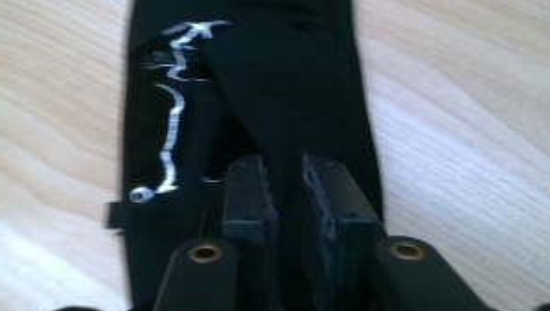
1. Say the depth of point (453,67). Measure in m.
Around 0.163 m.
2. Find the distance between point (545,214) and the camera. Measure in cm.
Roughly 14.5 cm.
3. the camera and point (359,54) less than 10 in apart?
Yes.
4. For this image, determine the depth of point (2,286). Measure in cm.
It's 15.2 cm away.
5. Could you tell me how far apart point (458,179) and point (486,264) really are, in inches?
roughly 1.2 in
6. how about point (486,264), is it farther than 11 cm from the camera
Yes.
